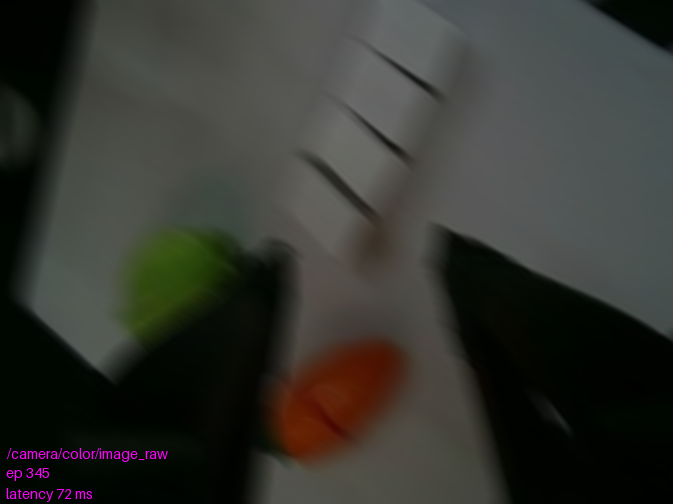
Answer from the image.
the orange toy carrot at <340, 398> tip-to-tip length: 7 cm
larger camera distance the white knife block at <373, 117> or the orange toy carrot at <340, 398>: the orange toy carrot
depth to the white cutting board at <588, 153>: 21 cm
